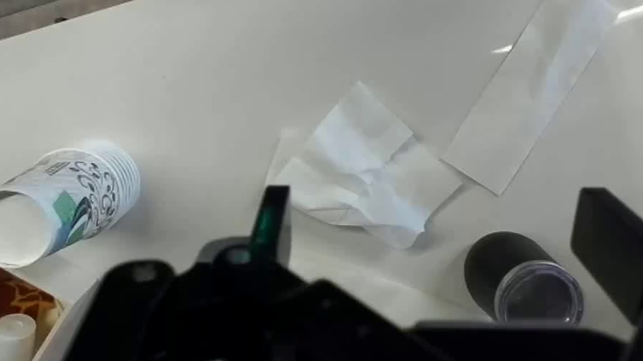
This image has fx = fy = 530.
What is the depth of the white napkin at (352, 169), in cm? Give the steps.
Actual size ≈ 15.8 cm
Edge pixels: (314, 132), (419, 233)
Size in the image = √((419 − 314)² + (233 − 132)²) = 146 px
Depth = focal length × actual size ÷ size in the image = 530 × 15.8 ÷ 146 = 57.4 cm
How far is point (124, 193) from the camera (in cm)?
51.1
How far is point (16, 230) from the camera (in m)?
0.393
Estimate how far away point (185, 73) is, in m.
0.545
